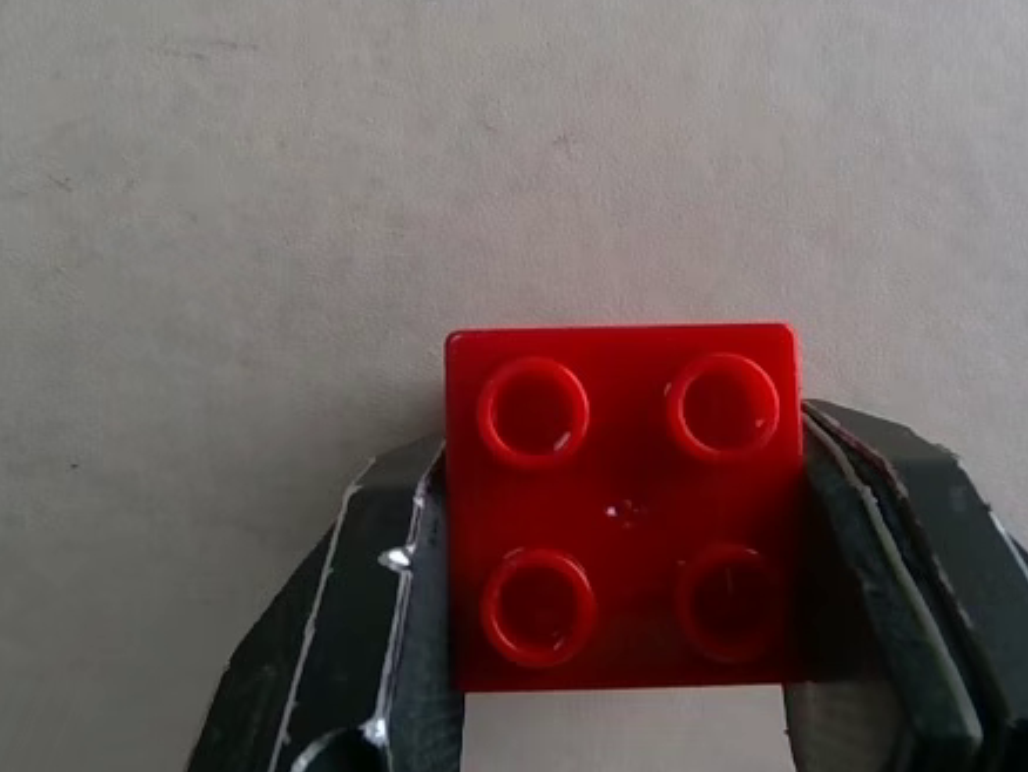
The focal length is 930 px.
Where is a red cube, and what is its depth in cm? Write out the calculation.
Location: (620, 500)
Opposite edges: (622, 328), (630, 689)
Span in the image = √((630 - 622)² + (689 - 328)²) = 361 px
Actual span ≈ 3.1 cm
Depth = focal length · actual span / span in the image = 930 · 3.1 / 361 = 8.0 cm
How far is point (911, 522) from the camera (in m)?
0.068
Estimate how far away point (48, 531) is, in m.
0.103
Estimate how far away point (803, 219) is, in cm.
11.9
